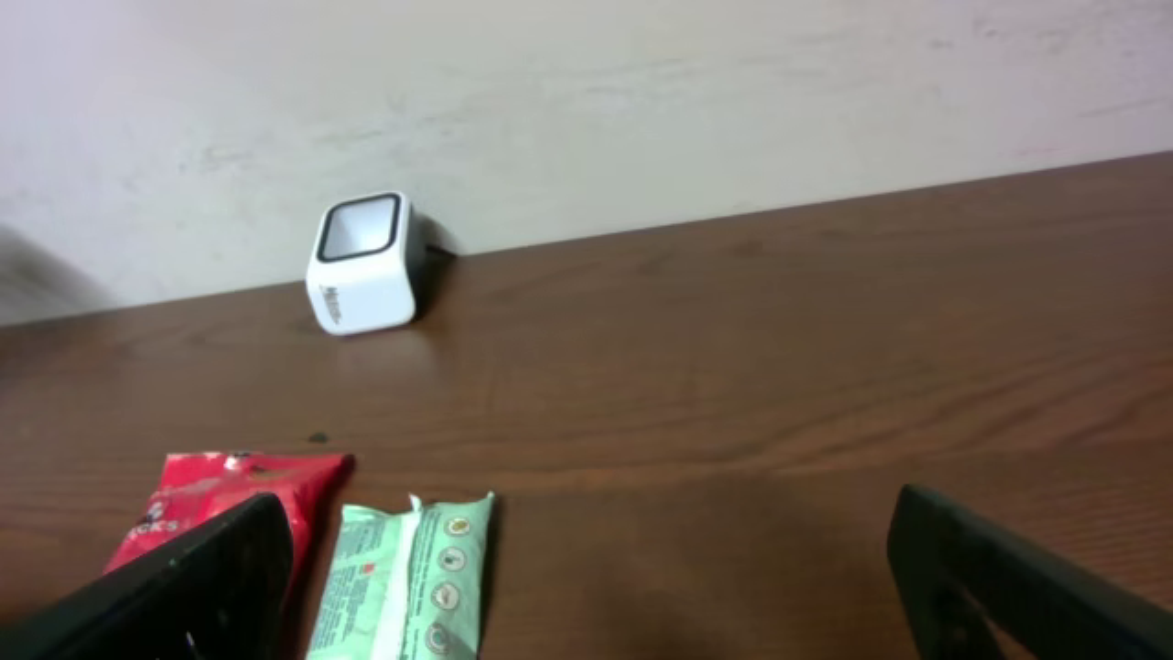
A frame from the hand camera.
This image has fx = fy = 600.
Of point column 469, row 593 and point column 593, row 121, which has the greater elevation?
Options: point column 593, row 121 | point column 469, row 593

point column 593, row 121

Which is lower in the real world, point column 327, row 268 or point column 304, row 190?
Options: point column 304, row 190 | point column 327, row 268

point column 327, row 268

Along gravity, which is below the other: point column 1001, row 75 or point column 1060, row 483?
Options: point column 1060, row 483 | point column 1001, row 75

point column 1060, row 483

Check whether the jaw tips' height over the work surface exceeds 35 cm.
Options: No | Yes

No

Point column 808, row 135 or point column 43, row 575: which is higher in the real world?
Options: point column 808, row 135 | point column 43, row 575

point column 808, row 135

